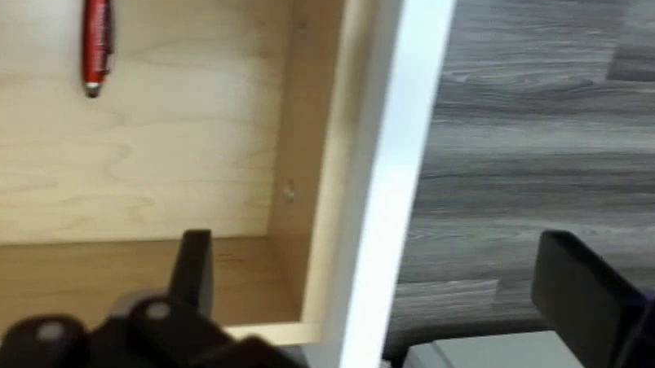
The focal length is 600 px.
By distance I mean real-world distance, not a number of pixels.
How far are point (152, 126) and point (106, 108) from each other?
25 mm

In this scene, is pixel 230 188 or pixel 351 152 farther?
pixel 230 188

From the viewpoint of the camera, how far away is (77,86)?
0.286 metres

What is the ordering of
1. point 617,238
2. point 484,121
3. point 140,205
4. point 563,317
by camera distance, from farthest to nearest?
point 617,238
point 484,121
point 140,205
point 563,317

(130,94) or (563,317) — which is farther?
(130,94)

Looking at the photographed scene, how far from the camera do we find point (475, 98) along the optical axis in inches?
47.41

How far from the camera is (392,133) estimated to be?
0.787 feet

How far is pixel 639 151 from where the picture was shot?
4.619 feet

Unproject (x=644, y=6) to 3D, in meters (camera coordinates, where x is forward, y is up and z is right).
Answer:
(1.243, 0.345, 0.610)

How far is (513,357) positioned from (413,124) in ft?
4.593

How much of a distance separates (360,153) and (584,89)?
3.798 feet

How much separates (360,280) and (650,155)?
4.450ft

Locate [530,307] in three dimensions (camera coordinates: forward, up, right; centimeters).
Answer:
(153.8, -30.4, 49.3)

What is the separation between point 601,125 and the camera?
133.9 cm

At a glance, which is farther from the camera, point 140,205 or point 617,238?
point 617,238

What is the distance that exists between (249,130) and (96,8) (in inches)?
3.92

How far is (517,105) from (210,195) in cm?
102.5

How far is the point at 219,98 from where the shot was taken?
0.312m

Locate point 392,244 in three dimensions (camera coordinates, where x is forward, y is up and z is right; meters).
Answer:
(0.263, -0.026, 0.027)

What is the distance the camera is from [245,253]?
0.335 meters

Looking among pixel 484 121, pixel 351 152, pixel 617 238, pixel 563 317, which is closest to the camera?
pixel 563 317

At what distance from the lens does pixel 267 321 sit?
0.287 metres

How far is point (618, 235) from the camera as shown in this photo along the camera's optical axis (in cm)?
150.5
